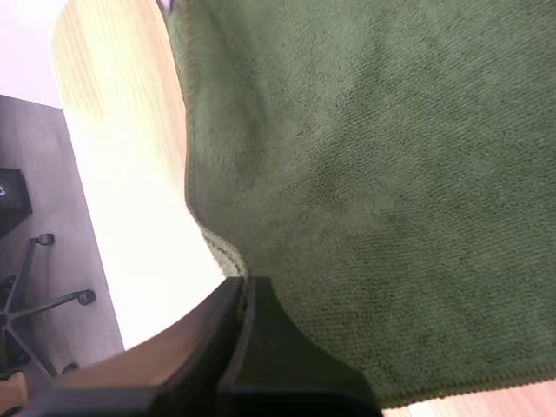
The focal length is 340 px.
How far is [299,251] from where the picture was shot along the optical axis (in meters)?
0.187

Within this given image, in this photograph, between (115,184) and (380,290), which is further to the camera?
(115,184)

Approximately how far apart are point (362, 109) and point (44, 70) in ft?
1.368

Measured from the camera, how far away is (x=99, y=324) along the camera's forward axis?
4.892 ft

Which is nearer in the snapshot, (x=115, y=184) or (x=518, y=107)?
(x=518, y=107)

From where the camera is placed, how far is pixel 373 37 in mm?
191

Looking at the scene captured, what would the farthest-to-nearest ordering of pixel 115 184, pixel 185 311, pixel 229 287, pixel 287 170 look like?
pixel 115 184
pixel 185 311
pixel 287 170
pixel 229 287

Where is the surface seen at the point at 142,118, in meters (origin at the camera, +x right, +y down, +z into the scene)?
(-0.124, -0.077, 0.294)

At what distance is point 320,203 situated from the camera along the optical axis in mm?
200

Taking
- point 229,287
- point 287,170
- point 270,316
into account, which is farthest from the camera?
point 287,170

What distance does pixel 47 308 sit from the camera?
5.004 ft

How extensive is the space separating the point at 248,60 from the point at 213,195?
0.322ft

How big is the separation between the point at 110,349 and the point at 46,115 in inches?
47.58

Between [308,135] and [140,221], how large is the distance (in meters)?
0.174

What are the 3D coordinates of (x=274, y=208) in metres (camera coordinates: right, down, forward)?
(-0.006, 0.001, 0.203)

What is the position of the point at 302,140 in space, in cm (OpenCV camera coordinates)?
(1.2, -4.1, 21.0)

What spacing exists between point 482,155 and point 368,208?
6.2cm

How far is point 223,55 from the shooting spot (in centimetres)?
23.5

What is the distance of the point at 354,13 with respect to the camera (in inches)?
7.75

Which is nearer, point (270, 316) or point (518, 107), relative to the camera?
point (270, 316)

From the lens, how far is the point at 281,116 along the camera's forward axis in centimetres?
21.8

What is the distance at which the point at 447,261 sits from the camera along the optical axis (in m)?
0.170

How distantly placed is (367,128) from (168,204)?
0.561ft
